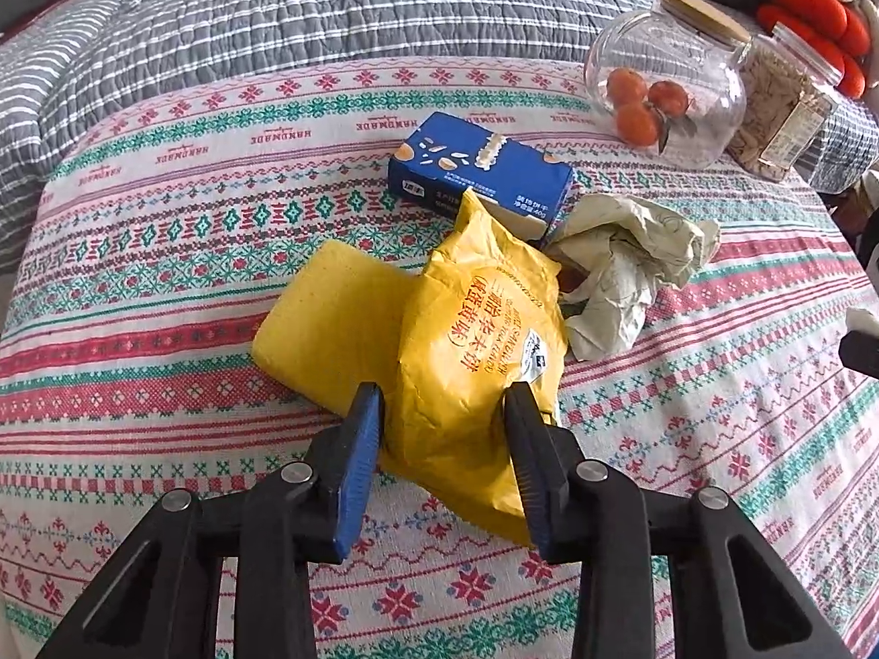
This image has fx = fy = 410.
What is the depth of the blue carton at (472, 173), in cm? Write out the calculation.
True span ~ 9.3 cm
Endpoints: (400, 146), (561, 208)
Span in pixels = sqrt((561 - 400)**2 + (208 - 146)**2) = 173 px
Depth = focal length * true span / span in pixels = 410 * 9.3 / 173 = 22.0 cm
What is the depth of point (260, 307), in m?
0.180
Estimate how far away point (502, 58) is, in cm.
32.5
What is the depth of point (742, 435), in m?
0.167
